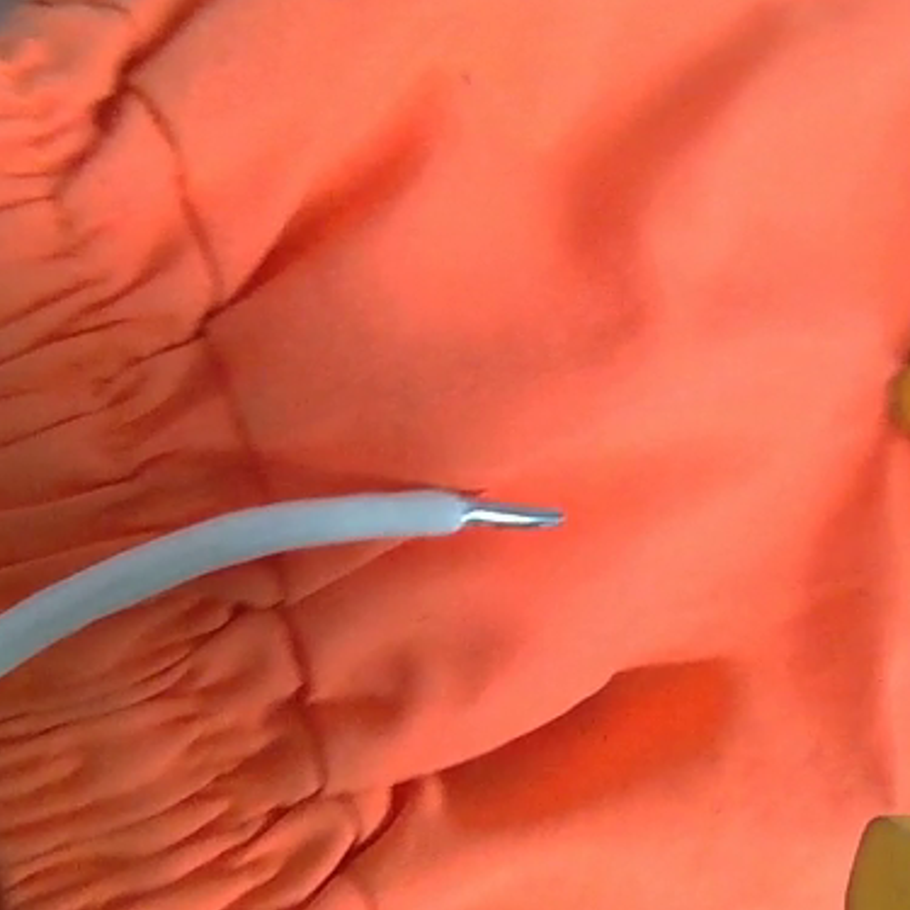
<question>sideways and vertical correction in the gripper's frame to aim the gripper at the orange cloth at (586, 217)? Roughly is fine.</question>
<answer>Shift 4 cm right and 5 cm up.</answer>
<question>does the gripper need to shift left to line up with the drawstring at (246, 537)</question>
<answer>Yes</answer>
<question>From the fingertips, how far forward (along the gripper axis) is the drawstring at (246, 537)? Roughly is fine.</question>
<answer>The drawstring at (246, 537) is 3 cm ahead.</answer>
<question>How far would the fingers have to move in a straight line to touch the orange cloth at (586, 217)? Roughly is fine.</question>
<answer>Close to 11 cm.</answer>
